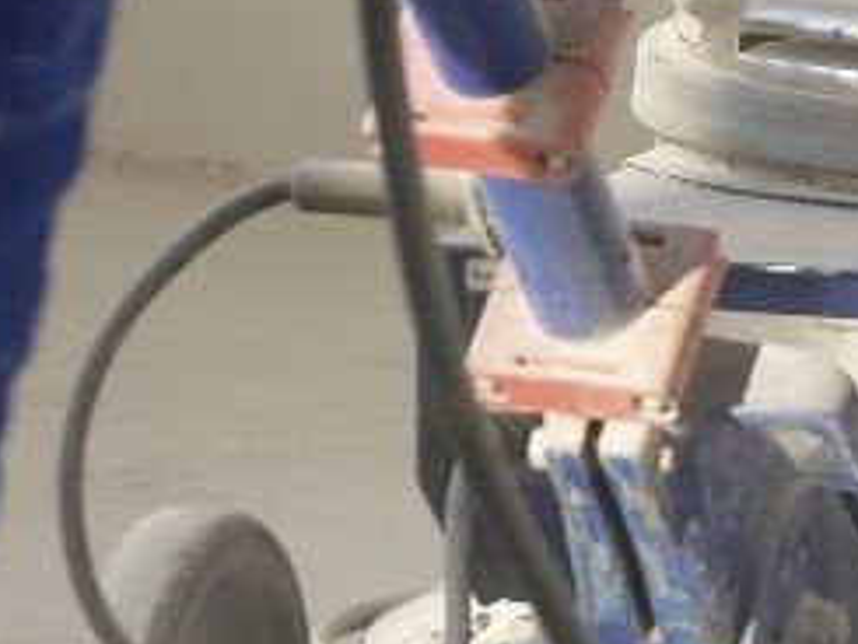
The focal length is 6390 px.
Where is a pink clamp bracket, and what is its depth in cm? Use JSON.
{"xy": [614, 358], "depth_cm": 170.5}
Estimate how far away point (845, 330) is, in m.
1.814
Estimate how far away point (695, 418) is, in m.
1.744
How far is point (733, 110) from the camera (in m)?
1.935
